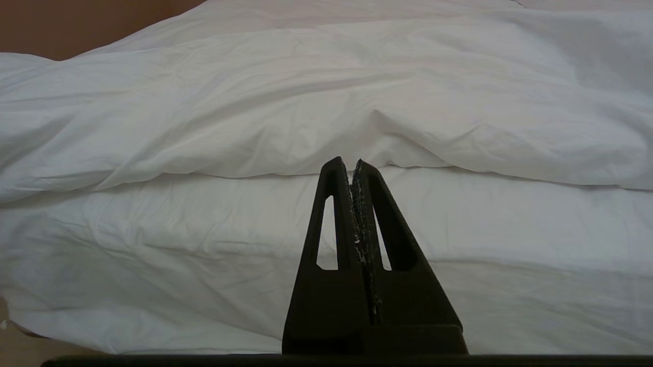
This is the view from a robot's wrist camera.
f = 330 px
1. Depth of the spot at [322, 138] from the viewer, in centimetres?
I'd say 39.5 centimetres.
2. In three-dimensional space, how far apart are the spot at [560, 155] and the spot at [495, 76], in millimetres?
My estimate is 132 millimetres.
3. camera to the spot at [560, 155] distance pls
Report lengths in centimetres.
Estimated at 39.0 centimetres.
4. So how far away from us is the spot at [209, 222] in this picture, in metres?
Depth: 0.412 metres.
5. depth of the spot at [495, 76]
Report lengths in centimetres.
About 43.9 centimetres from the camera.
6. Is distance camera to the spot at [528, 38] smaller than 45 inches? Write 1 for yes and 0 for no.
1
